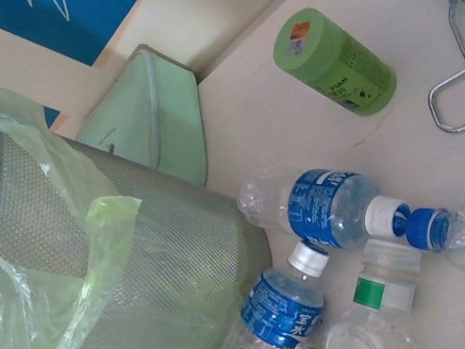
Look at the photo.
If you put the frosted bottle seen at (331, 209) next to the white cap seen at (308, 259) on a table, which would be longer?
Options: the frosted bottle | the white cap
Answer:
the frosted bottle
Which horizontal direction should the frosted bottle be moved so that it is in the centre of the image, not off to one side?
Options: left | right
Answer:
left
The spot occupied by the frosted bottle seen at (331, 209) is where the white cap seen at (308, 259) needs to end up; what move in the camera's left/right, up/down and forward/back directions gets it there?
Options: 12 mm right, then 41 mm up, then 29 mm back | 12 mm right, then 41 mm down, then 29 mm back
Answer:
12 mm right, then 41 mm up, then 29 mm back
